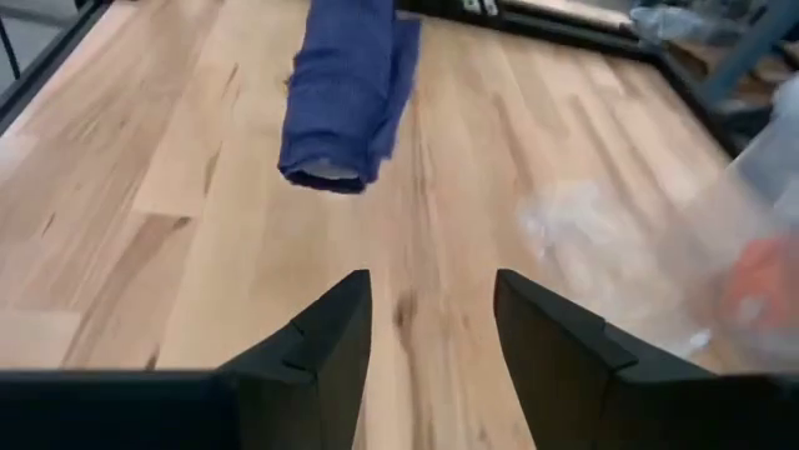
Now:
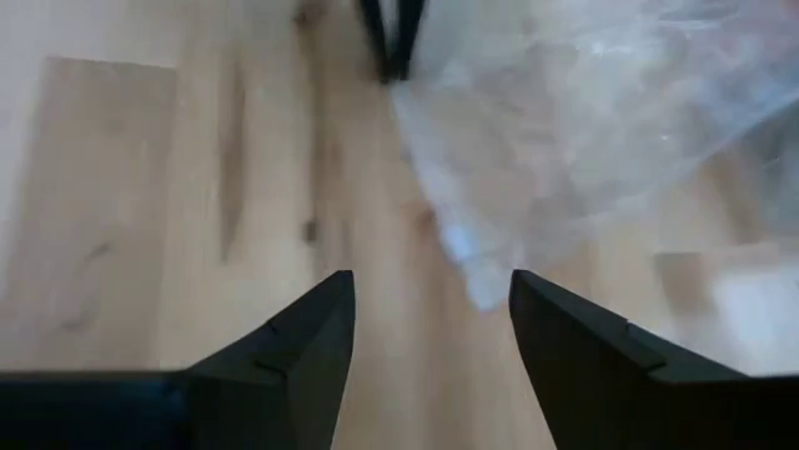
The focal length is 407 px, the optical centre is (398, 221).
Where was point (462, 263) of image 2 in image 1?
out of view
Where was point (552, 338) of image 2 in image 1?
on the gripper
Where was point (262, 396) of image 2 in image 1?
on the gripper
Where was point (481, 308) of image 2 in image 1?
out of view
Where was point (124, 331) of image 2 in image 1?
out of view
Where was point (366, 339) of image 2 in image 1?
out of view
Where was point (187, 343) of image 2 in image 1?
out of view
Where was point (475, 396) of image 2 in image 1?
out of view
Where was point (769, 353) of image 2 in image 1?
out of view
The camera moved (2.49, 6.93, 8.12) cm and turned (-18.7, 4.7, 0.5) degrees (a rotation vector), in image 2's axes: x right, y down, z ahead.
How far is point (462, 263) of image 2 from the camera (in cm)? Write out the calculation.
Match in image 1: out of view, so can't triangulate
Depth by eye ≈ 16.5 cm
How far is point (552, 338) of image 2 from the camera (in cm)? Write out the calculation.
Match in image 1: it moves with the camera, so can't triangulate
Depth by eye ≈ 8.3 cm
